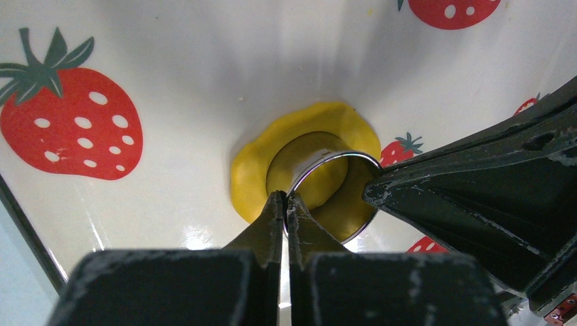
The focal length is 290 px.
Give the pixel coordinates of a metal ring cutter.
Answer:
[333, 157]

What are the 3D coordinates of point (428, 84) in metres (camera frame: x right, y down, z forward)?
(0.085, -0.049, 0.181)

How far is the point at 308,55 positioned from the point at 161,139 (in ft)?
0.267

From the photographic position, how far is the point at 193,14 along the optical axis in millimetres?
118

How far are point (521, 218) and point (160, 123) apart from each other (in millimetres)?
162

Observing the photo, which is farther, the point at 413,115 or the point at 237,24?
the point at 413,115

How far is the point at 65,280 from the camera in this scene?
0.151m

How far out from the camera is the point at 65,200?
0.132 meters

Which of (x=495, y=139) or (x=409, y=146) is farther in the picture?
(x=409, y=146)

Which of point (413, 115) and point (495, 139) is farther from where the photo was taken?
point (413, 115)

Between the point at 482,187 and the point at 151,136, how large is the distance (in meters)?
0.148

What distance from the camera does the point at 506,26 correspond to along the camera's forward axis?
181 millimetres

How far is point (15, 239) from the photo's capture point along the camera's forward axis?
137mm

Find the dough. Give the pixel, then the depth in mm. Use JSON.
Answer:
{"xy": [248, 173], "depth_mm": 158}

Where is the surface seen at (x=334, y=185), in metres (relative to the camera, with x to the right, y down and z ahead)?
(0.027, 0.014, 0.183)

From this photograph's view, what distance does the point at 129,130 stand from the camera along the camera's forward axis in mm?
130

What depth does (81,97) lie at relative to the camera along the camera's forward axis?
0.117 meters

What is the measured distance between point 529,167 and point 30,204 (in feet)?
0.676

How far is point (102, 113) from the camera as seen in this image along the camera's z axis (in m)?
0.122
